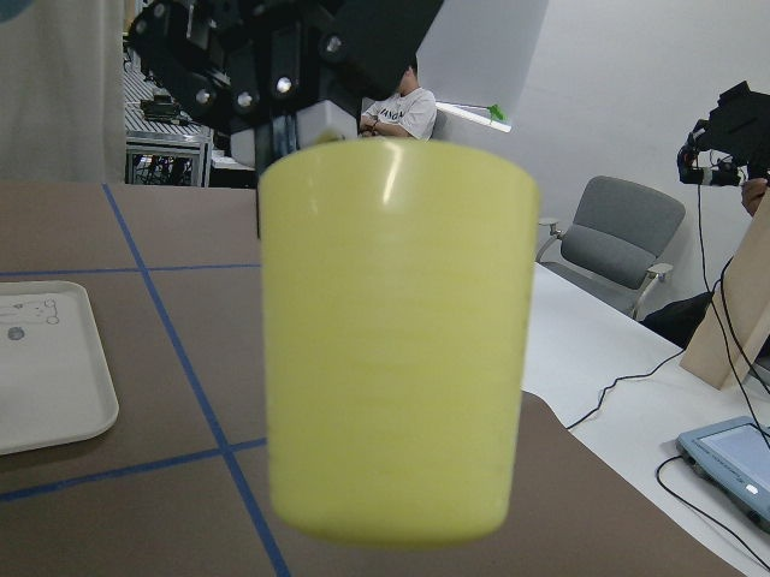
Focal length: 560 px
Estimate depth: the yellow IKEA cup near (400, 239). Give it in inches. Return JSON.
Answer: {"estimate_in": 5.0}
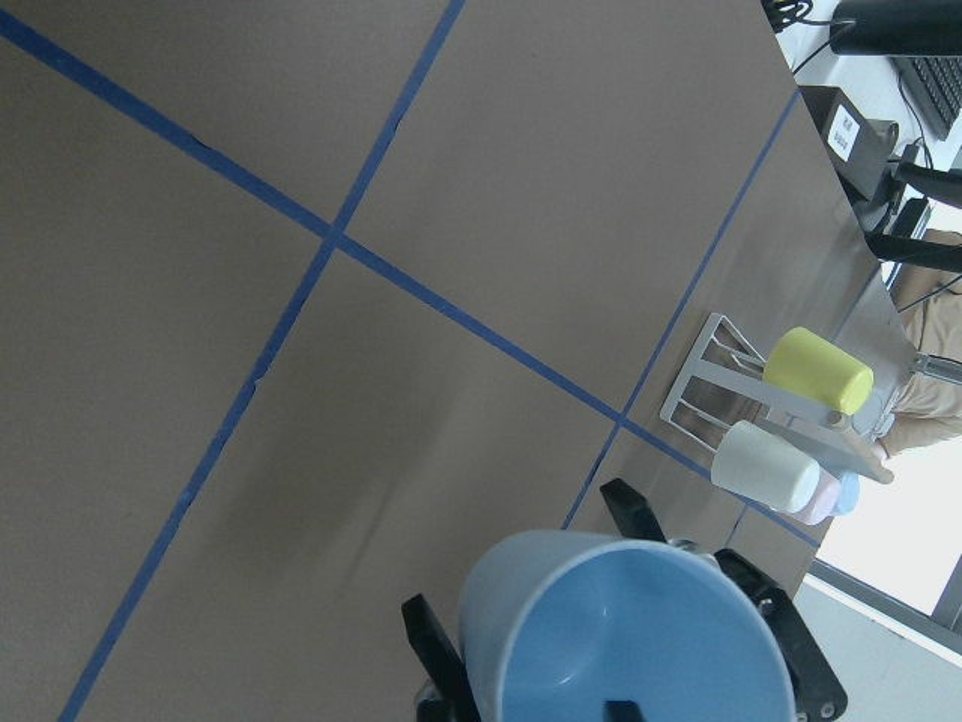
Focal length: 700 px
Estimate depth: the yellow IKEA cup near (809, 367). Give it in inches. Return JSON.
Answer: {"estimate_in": 27.2}
